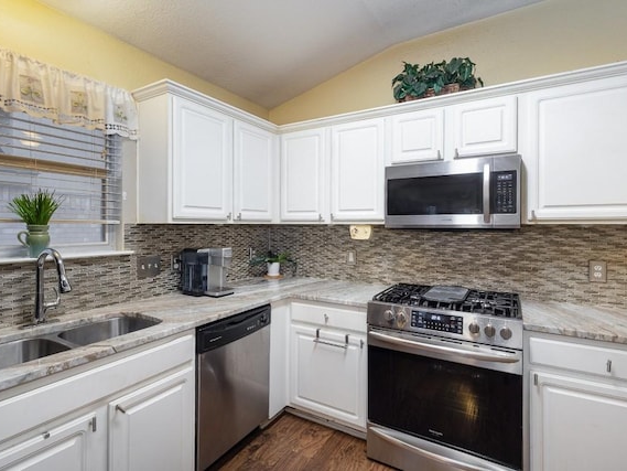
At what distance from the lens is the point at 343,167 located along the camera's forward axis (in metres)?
2.51

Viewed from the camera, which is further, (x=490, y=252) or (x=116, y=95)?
(x=490, y=252)

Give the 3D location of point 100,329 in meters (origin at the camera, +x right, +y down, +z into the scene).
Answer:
(-1.13, 0.50, 1.74)

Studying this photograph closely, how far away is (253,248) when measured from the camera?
10.1 ft

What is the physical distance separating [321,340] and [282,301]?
0.36m

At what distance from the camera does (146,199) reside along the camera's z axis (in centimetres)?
199

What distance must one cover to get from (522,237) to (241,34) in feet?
7.38

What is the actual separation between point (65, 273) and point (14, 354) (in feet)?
1.29

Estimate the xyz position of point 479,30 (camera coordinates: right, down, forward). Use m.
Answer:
(1.16, -1.44, 2.38)

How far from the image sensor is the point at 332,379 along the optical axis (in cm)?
220

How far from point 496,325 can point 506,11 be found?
6.81 feet

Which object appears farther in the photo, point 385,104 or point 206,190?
point 385,104

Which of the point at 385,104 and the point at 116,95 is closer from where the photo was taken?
the point at 116,95

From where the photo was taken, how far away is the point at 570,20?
214 centimetres

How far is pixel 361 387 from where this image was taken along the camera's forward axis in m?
2.10

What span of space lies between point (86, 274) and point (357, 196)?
1773 millimetres

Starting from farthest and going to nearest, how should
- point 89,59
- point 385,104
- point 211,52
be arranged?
point 385,104 > point 211,52 > point 89,59

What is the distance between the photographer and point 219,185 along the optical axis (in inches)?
87.5

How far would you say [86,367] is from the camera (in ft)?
4.04

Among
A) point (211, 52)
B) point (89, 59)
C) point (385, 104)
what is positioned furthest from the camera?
point (385, 104)

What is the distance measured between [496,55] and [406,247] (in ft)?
4.78

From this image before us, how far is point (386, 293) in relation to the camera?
2.16m

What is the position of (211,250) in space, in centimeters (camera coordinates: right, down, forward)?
(-68, 10, 220)
